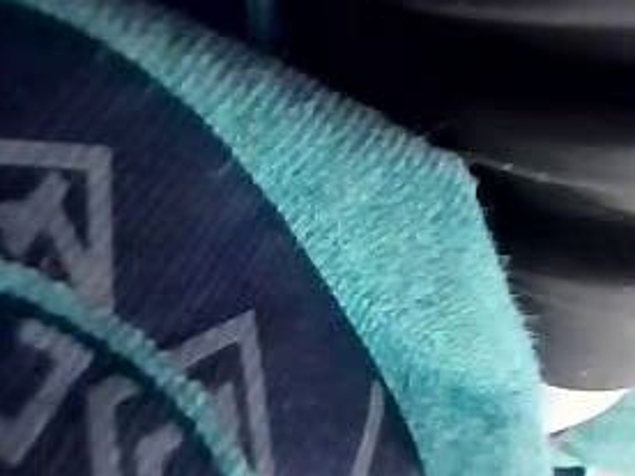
- What's the range from the camera to the point at 327,311?
[A] 0.019 meters [B] 0.033 meters [C] 0.010 meters [D] 0.059 meters
- [D]
- Find the distance between the point at 90,444 and the camera.
[A] 0.043 meters [B] 0.027 meters [C] 0.017 meters
- [A]
- Quick one: depth of the point at 465,159?
[A] 0.067 meters [B] 0.037 meters
- [A]
- The point at 461,465 is how far from the camera?
[A] 0.044 meters [B] 0.020 meters [C] 0.066 meters [D] 0.030 meters
- [C]
- Say the depth of the point at 415,380.
[A] 0.064 meters [B] 0.030 meters
- [A]
- What is the distance between the camera and the point at 353,196?
[A] 0.033 meters [B] 0.105 meters [C] 0.059 meters
- [C]
- Given 0.04 meters, is the point at 353,283 nearer the camera than that?
[A] No [B] Yes
- [A]
